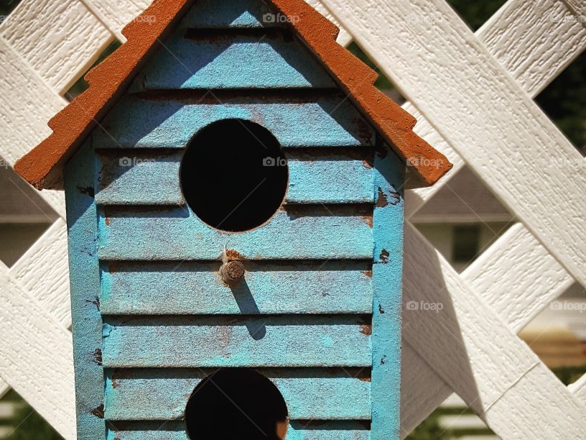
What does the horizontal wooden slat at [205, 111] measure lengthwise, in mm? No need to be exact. 92 mm
